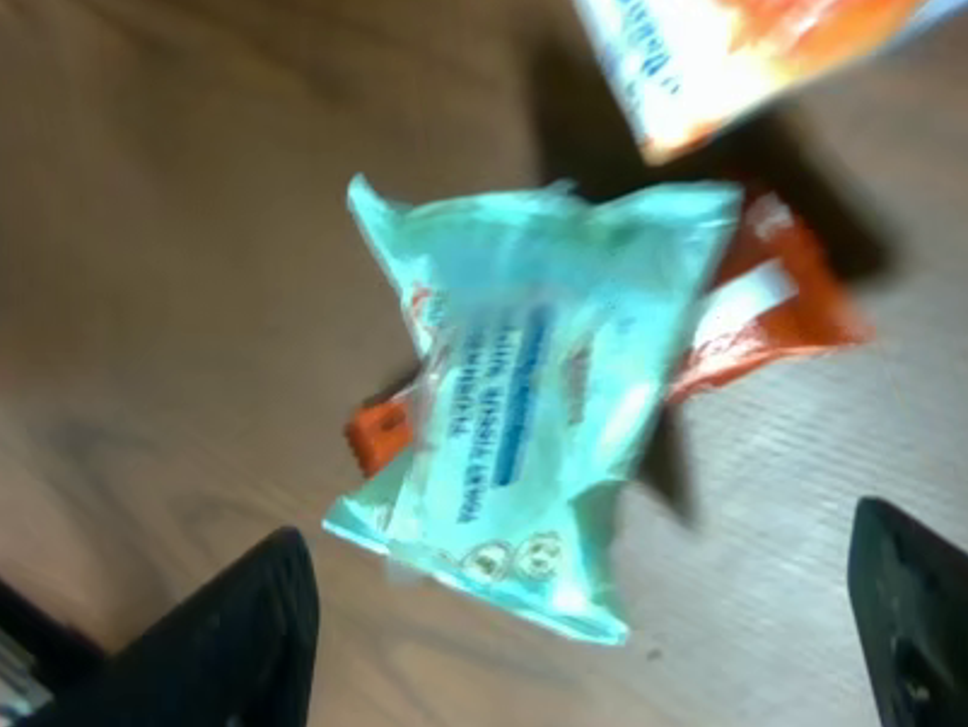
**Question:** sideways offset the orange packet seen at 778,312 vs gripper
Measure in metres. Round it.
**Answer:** Measured sideways from the fingers, the position of the orange packet seen at 778,312 is 0.05 metres right.

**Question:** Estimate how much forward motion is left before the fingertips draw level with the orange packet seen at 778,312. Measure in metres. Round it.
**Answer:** Counting only the direction the gripper points, the orange packet seen at 778,312 is ahead of the jaw tips by 0.09 metres.

